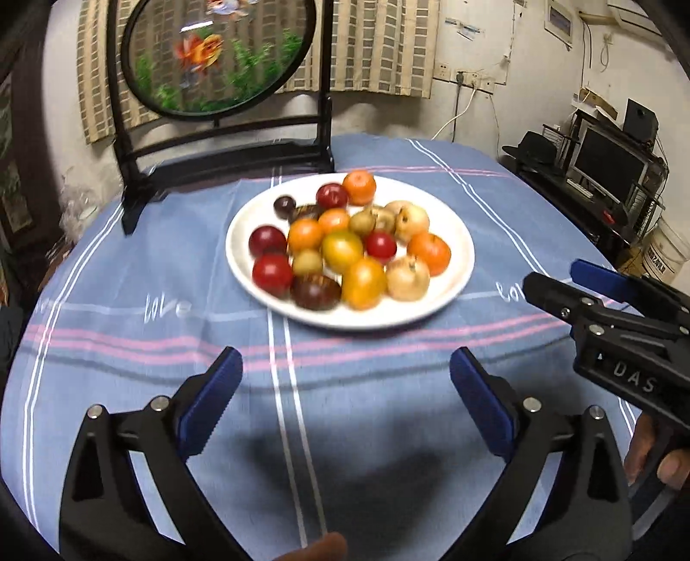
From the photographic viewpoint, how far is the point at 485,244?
0.969 ft

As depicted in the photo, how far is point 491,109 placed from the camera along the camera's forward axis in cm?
93.6

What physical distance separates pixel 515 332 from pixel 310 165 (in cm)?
40.9

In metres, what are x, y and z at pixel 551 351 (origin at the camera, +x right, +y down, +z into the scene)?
(0.199, 0.076, 0.190)

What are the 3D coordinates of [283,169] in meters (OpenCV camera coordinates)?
(-0.111, -0.188, 0.443)

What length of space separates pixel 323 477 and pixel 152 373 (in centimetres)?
15.4

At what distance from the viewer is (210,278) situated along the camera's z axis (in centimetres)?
24.2

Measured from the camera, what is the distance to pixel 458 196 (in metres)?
0.372

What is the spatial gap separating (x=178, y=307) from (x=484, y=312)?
0.282 m

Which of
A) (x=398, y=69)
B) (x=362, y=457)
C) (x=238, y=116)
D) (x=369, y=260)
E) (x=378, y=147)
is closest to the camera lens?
(x=362, y=457)

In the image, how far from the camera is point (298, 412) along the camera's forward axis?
16.1 cm

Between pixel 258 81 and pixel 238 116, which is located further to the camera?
pixel 238 116

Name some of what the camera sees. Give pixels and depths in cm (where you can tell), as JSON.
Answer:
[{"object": "orange fruit", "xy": [429, 253], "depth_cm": 23.3}, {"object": "black stand", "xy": [216, 56]}, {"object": "pale fruit", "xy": [408, 277], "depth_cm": 21.0}, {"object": "white plate", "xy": [451, 212], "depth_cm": 29.2}, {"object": "monitor", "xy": [608, 164]}, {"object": "blue striped tablecloth", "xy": [142, 259], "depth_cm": 25.6}]

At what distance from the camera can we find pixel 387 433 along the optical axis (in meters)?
0.152

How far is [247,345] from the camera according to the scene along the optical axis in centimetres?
19.3

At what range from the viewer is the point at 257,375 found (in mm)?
177

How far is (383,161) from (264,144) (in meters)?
0.212

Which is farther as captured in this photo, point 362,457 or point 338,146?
point 338,146
